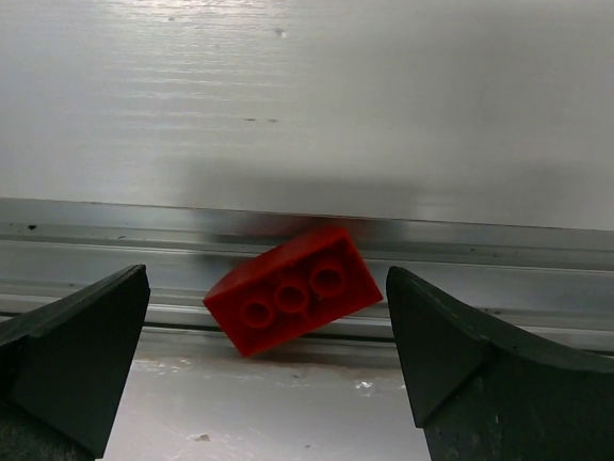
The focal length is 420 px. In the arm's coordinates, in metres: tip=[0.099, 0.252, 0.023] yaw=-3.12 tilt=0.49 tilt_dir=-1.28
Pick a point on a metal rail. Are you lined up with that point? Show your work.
Metal rail: pixel (60, 238)
Going straight down, the gripper lands at: (269, 266)
Offset right in the image ≈ -0.090 m
Offset up in the image ≈ 0.002 m
Image right, in the arm's axes = (cos(yaw), sin(yaw)) = (cos(-3.12), sin(-3.12)) = (-1.000, -0.022)
Image up, in the arm's axes = (-sin(yaw), cos(yaw)) = (0.022, -1.000)
Move = offset right × image right + offset up × image up = -0.090 × (-1.000, -0.022) + 0.002 × (0.022, -1.000) = (0.090, 0.000) m
New position = tip + move = (0.099, 0.252) + (0.090, 0.000) = (0.189, 0.252) m
Length of the move = √(0.090² + 0.000²) = 0.090 m
Lined up (within 0.02 m)? 0.090 ≥ 0.02, so no
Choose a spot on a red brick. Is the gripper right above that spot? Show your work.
Red brick: pixel (292, 304)
Going straight down, the gripper lands at: (269, 266)
Offset right in the image ≈ 0.009 m
Offset up in the image ≈ -0.015 m
Image right, in the arm's axes = (cos(yaw), sin(yaw)) = (cos(-3.12), sin(-3.12)) = (-1.000, -0.022)
Image up, in the arm's axes = (-sin(yaw), cos(yaw)) = (0.022, -1.000)
Move = offset right × image right + offset up × image up = 0.009 × (-1.000, -0.022) + (-0.015) × (0.022, -1.000) = (-0.009, 0.015) m
New position = tip + move = (0.099, 0.252) + (-0.009, 0.015) = (0.090, 0.267) m
Length of the move = √((-0.009)² + 0.015²) = 0.017 m
Lined up (within 0.02 m)? 0.017 < 0.02, so yes
